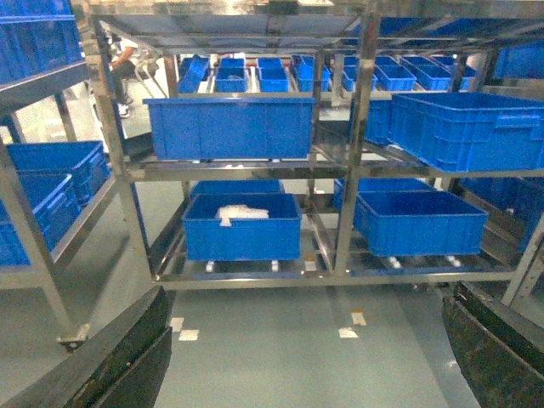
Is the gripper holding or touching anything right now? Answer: No, nothing
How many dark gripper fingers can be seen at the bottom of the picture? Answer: Two
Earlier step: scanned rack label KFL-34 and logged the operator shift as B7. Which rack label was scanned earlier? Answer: The rack label scanned earlier was KFL-34.
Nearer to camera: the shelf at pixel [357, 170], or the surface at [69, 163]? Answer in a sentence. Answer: Between the shelf at pixel [357, 170] and the surface at [69, 163], the one that comes first in depth is the shelf at pixel [357, 170].
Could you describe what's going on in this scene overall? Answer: A metal rack with several levels stands on a smooth grey-green floor, holding many blue plastic bins. Two dark gripper fingers reach in from the bottom corners, and more shelving with blue bins can be seen around and behind the rack.
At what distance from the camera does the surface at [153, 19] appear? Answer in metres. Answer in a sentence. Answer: The surface at [153, 19] sits 0.85 meters from the camera.
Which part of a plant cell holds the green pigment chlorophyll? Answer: The chloroplast
